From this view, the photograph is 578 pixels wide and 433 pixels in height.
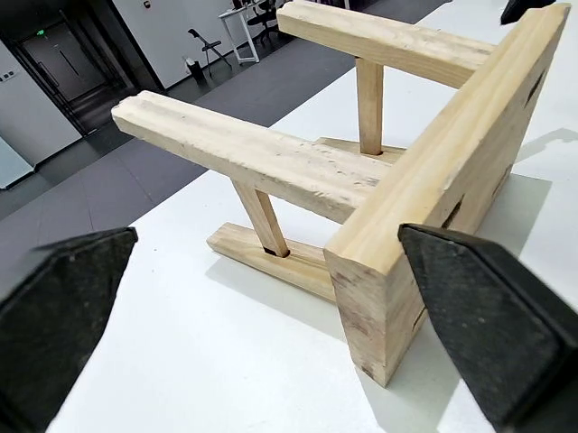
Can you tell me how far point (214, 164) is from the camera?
18.3 centimetres

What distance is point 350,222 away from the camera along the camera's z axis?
0.379 ft

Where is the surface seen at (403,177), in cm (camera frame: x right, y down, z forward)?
(5.5, -2.2, 12.5)

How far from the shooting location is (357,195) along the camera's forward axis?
13.7 cm

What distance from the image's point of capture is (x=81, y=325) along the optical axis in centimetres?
6.9

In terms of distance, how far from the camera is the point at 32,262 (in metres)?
0.059

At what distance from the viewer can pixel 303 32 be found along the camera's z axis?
0.876 feet

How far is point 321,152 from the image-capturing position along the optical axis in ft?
0.516

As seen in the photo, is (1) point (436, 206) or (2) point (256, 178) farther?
(2) point (256, 178)

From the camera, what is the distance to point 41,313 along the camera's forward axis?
0.057 m

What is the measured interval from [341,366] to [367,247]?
12.2cm

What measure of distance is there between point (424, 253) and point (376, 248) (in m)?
0.027

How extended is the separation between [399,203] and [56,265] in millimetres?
116

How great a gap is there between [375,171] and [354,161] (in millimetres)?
13

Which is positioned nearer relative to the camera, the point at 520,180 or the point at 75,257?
the point at 75,257

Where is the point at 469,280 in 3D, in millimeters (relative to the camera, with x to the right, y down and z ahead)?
(43, 13, 63)

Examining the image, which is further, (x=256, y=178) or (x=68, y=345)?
(x=256, y=178)

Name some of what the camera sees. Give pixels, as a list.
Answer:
- crossbar [263, 217]
